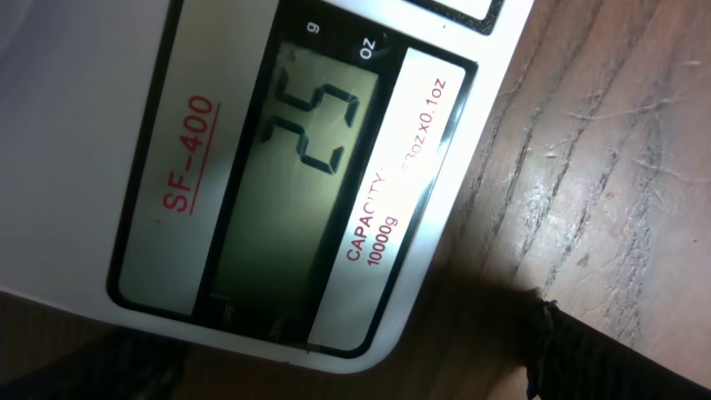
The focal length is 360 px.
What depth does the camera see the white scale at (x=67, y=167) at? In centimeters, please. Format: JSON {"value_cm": 6.8}
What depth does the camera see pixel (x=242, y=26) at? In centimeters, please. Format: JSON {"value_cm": 6.6}
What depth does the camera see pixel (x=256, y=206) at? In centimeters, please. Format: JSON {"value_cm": 7.3}
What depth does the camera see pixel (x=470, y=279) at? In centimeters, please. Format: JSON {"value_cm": 9.3}
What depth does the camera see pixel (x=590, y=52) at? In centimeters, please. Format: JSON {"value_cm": 8.4}
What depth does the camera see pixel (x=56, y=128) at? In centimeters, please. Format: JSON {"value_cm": 6.7}
